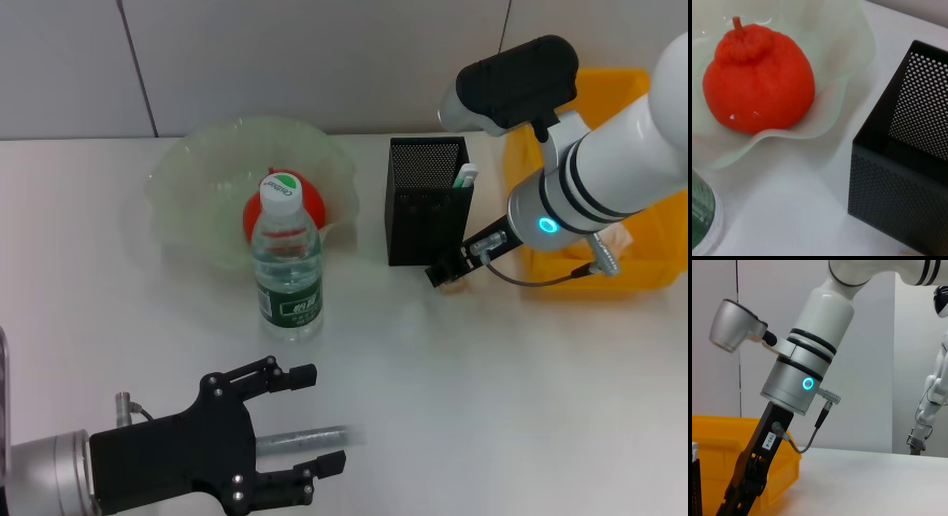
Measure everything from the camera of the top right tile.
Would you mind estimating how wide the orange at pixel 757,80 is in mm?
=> Roughly 80 mm.
